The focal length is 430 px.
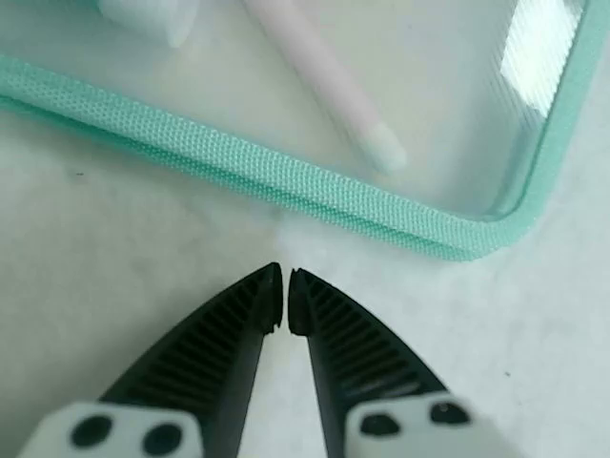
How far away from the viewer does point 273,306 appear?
0.127 meters

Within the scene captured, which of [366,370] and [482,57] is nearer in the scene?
[366,370]

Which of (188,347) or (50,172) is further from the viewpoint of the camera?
(50,172)

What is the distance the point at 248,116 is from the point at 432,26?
8.2 centimetres

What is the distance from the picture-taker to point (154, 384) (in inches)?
3.46

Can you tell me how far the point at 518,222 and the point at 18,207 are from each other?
181mm

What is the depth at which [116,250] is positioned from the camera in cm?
15.3

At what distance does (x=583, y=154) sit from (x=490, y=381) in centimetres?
10.0

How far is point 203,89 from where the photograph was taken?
0.520 ft

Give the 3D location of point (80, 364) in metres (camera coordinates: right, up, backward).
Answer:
(-0.081, -0.047, -0.148)

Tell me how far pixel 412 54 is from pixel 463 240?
0.247ft

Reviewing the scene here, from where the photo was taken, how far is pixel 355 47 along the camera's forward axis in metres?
0.166

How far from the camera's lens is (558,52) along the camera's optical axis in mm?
176

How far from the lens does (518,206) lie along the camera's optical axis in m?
0.166

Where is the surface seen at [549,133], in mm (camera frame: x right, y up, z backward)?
(92, 38, -169)

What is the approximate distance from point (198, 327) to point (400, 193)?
0.093 metres

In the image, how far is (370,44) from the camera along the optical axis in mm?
167

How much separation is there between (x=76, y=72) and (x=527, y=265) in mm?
184

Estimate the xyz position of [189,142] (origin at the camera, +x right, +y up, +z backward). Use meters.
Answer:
(-0.043, 0.030, -0.148)

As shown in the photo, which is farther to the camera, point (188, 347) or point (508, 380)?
point (508, 380)

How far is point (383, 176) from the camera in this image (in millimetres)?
164
